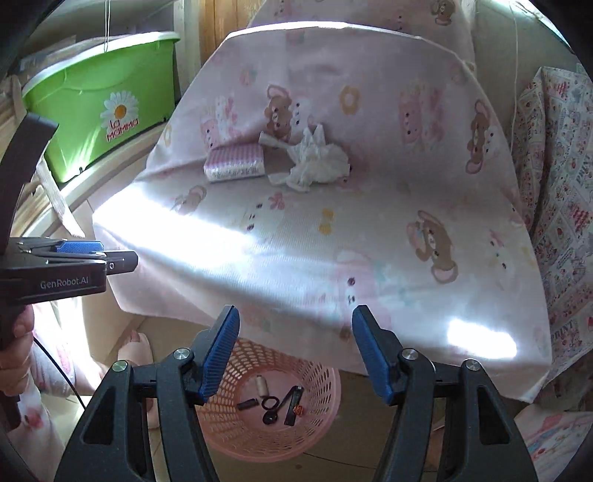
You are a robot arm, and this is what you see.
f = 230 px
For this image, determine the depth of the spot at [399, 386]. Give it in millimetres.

Approximately 61mm.

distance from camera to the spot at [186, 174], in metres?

Depth: 0.286m.

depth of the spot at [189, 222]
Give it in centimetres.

It's about 21.0cm away.

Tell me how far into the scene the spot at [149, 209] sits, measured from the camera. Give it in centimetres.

That's 22.9cm.

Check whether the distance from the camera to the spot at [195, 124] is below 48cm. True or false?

True.

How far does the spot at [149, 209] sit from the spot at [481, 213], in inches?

I'd say 16.7in.

